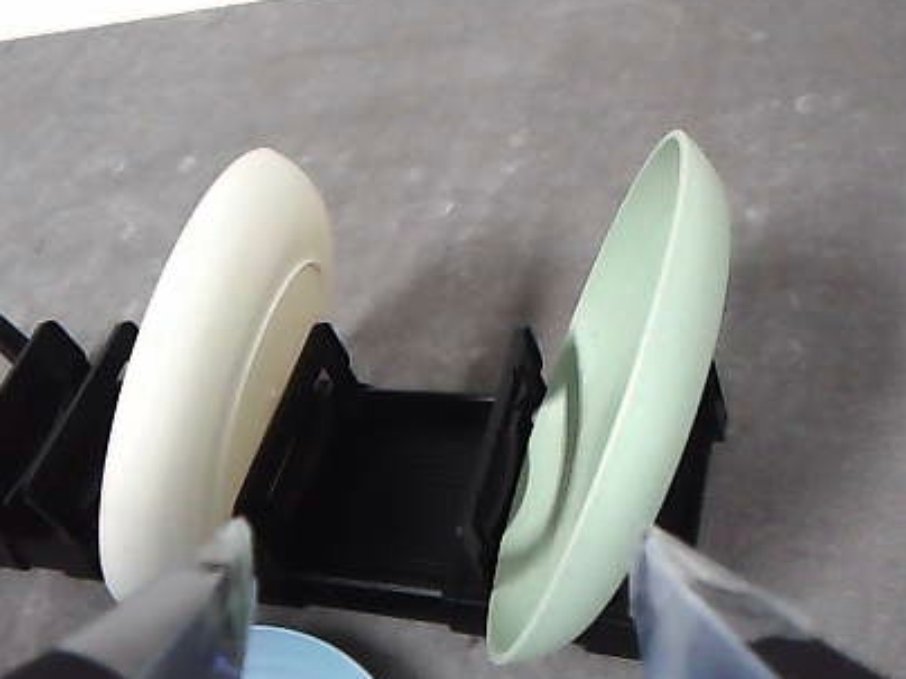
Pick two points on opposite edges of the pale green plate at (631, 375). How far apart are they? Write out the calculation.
Real span ≈ 16.6 cm
Opposite edges: (535, 655), (702, 156)
Apparent span = √((702 - 535)² + (655 - 156)²) = 526 px
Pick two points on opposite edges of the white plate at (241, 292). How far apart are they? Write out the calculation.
Real span ≈ 17.4 cm
Opposite edges: (105, 583), (301, 173)
Apparent span = √((301 - 105)² + (583 - 173)²) = 454 px
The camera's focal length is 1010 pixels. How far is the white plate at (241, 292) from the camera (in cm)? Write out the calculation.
Depth = focal length · real span / apparent span = 1010 · 17.4 / 454 = 38.7 cm
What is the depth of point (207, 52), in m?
0.832
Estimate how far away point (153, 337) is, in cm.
33.0
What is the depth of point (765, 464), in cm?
43.4
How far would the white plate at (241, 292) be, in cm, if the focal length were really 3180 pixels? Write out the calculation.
Depth = focal length · real span / apparent span = 3180 · 17.4 / 454 = 121.9 cm
